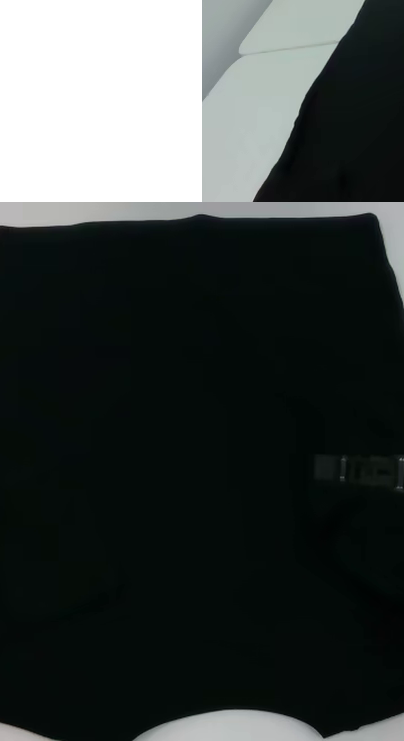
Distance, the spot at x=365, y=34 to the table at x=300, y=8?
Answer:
Roughly 7.8 inches.
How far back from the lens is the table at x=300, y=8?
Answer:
The camera is 31.1 inches from the table at x=300, y=8.
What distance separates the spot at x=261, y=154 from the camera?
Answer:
Somewhere near 23.6 inches.
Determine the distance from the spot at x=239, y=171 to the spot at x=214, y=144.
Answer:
Best guess: 3.7 inches.
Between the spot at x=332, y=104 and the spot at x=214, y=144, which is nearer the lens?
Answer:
The spot at x=332, y=104, I think.
